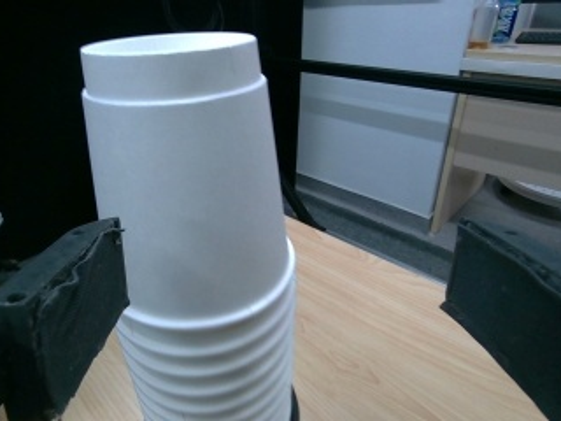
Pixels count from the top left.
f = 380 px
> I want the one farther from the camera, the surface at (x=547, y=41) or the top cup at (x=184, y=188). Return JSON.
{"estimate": "surface at (x=547, y=41)"}
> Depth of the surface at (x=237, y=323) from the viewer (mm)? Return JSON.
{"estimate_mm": 155}
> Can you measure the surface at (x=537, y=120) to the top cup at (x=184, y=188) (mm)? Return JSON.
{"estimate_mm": 1500}
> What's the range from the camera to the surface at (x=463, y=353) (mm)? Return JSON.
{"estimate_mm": 420}
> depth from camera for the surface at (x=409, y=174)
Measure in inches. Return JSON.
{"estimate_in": 62}
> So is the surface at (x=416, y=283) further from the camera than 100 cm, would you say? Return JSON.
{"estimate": false}
